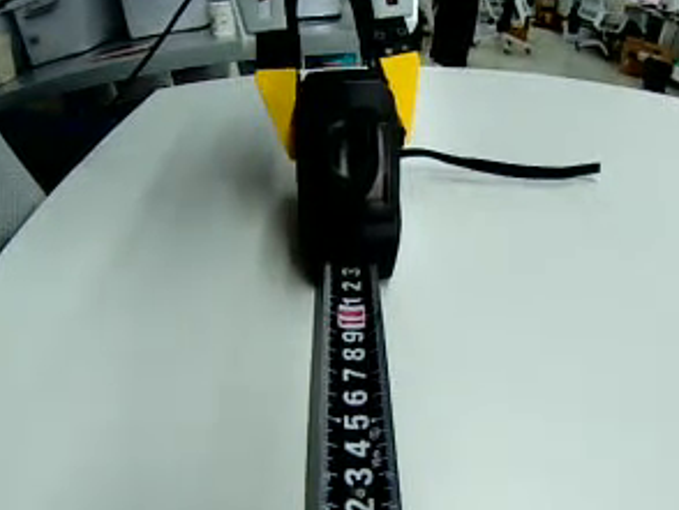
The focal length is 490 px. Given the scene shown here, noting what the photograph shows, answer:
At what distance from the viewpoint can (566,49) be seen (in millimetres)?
4187

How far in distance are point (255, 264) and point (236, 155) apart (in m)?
0.143

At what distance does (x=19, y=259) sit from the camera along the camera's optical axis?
0.266m

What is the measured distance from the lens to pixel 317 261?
21.8 centimetres

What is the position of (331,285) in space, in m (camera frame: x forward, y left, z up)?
(0.203, 0.003, -0.012)

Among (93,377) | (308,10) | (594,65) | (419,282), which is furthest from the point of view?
(594,65)

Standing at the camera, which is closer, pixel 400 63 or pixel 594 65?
pixel 400 63

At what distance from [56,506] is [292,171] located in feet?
0.809

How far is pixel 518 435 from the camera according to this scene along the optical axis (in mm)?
152

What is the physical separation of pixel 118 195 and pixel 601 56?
5.056 meters

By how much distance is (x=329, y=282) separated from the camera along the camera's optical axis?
0.203 metres

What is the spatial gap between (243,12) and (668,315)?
262 mm

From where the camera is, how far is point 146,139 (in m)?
0.410

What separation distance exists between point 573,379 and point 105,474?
179mm

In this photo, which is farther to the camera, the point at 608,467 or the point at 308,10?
the point at 308,10

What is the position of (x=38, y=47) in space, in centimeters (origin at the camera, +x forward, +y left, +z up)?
(114.9, 88.0, 64.3)

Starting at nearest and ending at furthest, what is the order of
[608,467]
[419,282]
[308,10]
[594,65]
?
[608,467]
[419,282]
[308,10]
[594,65]

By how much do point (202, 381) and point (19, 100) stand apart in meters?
1.235

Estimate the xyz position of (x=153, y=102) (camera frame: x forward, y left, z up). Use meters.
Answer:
(0.513, 0.211, 0.179)

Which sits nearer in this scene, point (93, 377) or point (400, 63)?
point (93, 377)

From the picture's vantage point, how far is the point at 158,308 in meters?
0.218

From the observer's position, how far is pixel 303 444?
0.155m

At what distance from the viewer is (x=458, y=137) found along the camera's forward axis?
0.368 m
